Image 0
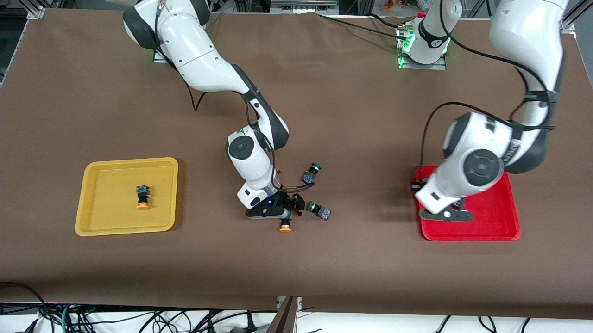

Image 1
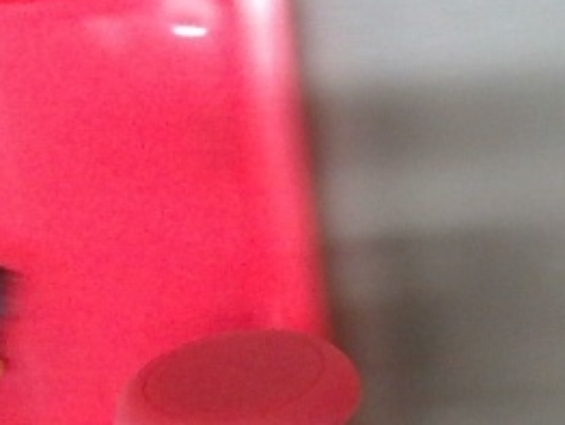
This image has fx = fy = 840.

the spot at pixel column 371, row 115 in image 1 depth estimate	11.5 in
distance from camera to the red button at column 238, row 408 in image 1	4.9 in
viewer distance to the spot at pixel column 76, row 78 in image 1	12.0 in
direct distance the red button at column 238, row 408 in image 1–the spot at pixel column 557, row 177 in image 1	7.7 in
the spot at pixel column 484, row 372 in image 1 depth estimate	12.1 in
